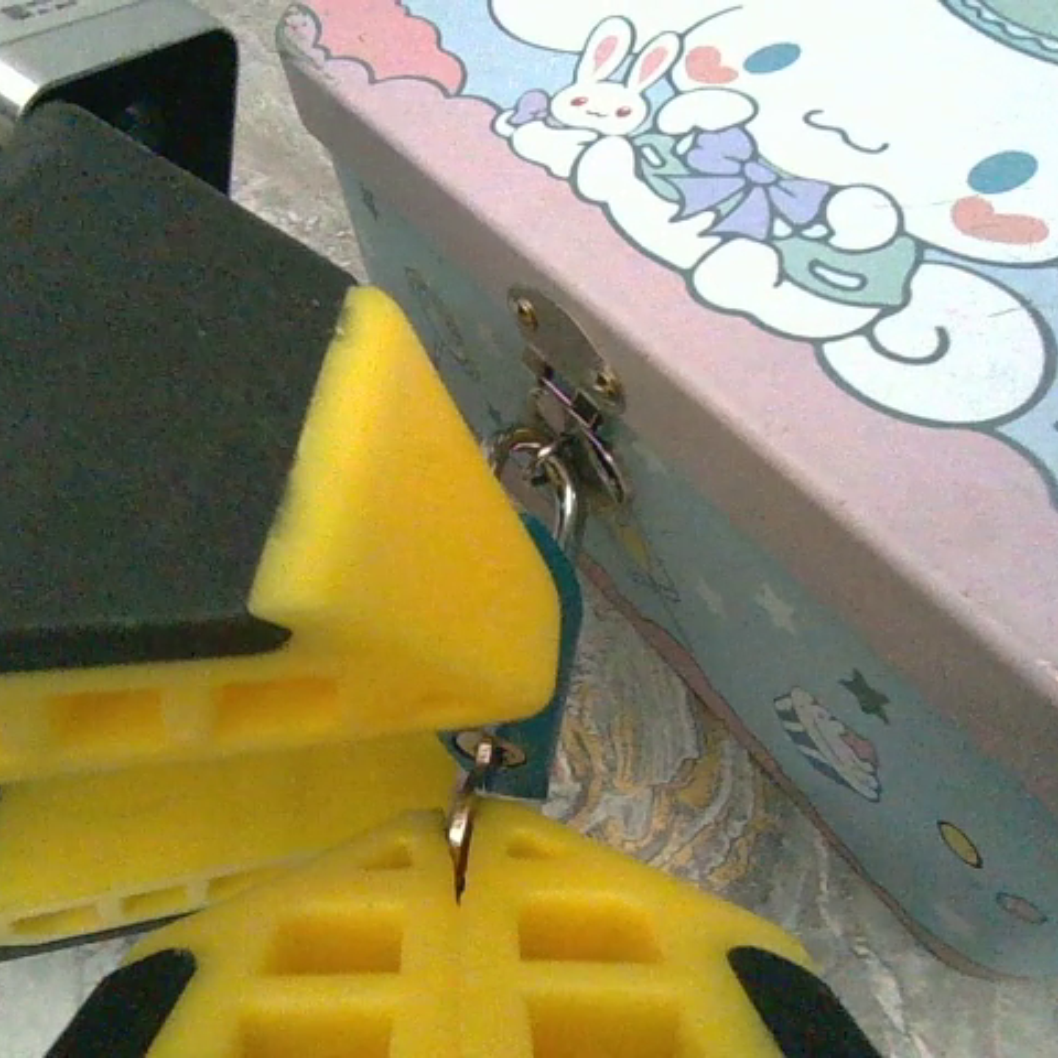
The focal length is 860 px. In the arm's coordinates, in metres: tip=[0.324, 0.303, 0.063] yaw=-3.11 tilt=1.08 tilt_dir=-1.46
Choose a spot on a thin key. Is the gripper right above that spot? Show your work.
Thin key: pixel (463, 799)
Going straight down, the gripper lands at: (460, 855)
Error right in the picture ~ 0.001 m
Error up in the picture ~ 0.005 m
Picture right, in the arm's axes = (cos(yaw), sin(yaw)) = (cos(-3.11), sin(-3.11)) = (-1.000, -0.032)
Picture up, in the arm's axes = (-sin(yaw), cos(yaw)) = (0.032, -1.000)
Move = error right * picture right + error up * picture up = 0.001 * (-1.000, -0.032) + 0.005 * (0.032, -1.000) = (-0.001, -0.005) m
New position = tip + move = (0.324, 0.303) + (-0.001, -0.005) = (0.323, 0.298) m
Distance to move = sqrt((-0.001)**2 + (-0.005)**2) = 0.005 m
Lined up (within 0.02 m)? 0.005 < 0.02, so yes
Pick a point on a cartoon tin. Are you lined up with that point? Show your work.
Cartoon tin: pixel (801, 331)
Going straight down, the gripper lands at: (460, 855)
Error right in the picture ~ 0.040 m
Error up in the picture ~ 0.041 m
Picture right, in the arm's axes = (cos(yaw), sin(yaw)) = (cos(-3.11), sin(-3.11)) = (-1.000, -0.032)
Picture up, in the arm's axes = (-sin(yaw), cos(yaw)) = (0.032, -1.000)
Move = error right * picture right + error up * picture up = 0.040 * (-1.000, -0.032) + 0.041 * (0.032, -1.000) = (-0.039, -0.042) m
New position = tip + move = (0.324, 0.303) + (-0.039, -0.042) = (0.285, 0.261) m
Distance to move = sqrt((-0.039)**2 + (-0.042)**2) = 0.057 m
Lined up (within 0.02 m)? 0.057 >= 0.02, so no
